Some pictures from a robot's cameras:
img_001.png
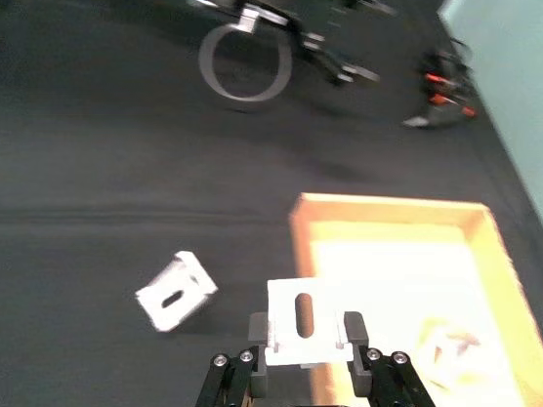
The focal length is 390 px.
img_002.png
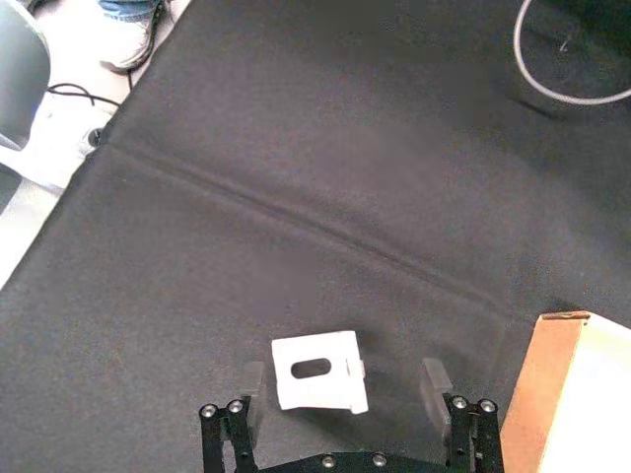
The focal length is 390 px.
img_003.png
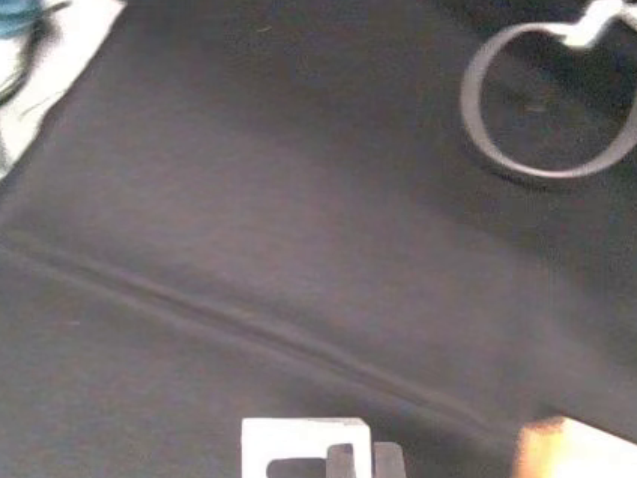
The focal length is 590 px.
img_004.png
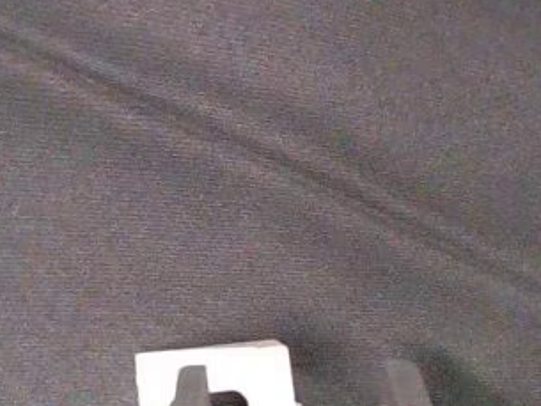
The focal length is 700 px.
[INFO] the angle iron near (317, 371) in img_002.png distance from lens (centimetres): 20.5
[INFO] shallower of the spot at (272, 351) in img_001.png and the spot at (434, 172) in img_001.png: spot at (272, 351) in img_001.png
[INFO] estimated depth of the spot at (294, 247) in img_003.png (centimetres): 28.7
